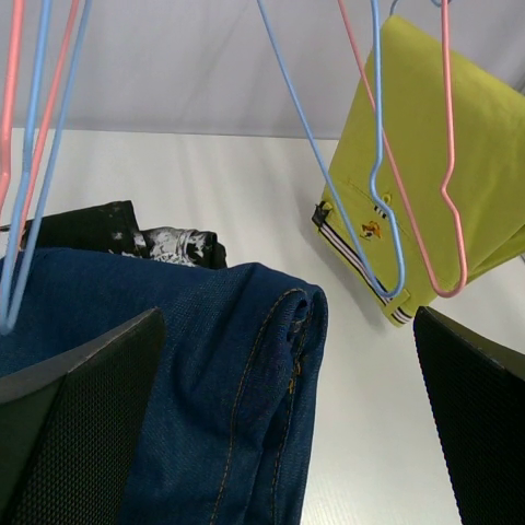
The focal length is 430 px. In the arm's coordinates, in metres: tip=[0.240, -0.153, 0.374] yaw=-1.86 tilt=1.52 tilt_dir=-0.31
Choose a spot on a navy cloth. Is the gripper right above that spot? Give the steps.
Navy cloth: at (224, 451)
Where the gripper would land: (228, 425)
Error right in the image ≈ 0.003 m
Error up in the image ≈ -0.009 m
Image right, in the arm's axes = (cos(yaw), sin(yaw)) = (cos(-1.86), sin(-1.86)) = (-0.285, -0.958)
Image up, in the arm's axes = (-sin(yaw), cos(yaw)) = (0.958, -0.285)
Move = error right × image right + error up × image up = 0.003 × (-0.285, -0.958) + (-0.009) × (0.958, -0.285) = (-0.009, 0.000) m
New position = tip + move = (0.240, -0.153) + (-0.009, 0.000) = (0.231, -0.153) m
Length of the move = √((-0.009)² + 0.000²) = 0.009 m
Lined up (within 0.02 m)? 0.009 < 0.02, so yes
